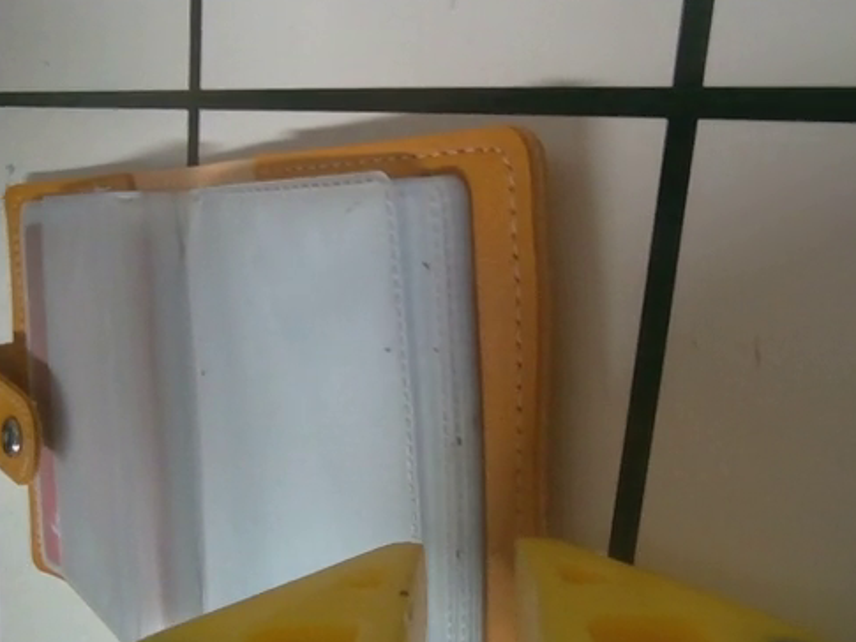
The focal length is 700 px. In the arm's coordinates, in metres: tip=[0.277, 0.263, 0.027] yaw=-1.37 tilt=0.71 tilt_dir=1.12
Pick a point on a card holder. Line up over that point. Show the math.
Card holder: pixel (265, 367)
Where the gripper would land: (498, 559)
Gap right in the image ~ -0.043 m
Gap up in the image ~ 0.025 m
Image right, in the arm's axes = (cos(yaw), sin(yaw)) = (cos(-1.37), sin(-1.37)) = (0.199, -0.980)
Image up, in the arm's axes = (-sin(yaw), cos(yaw)) = (0.980, 0.199)
Move = gap right * image right + gap up * image up = -0.043 * (0.199, -0.980) + 0.025 * (0.980, 0.199) = (0.016, 0.047) m
New position = tip + move = (0.277, 0.263) + (0.016, 0.047) = (0.293, 0.310) m
Length of the move = sqrt(0.016**2 + 0.047**2) = 0.050 m
Lined up before the move (within 0.02 m)? 0.050 >= 0.02, so no
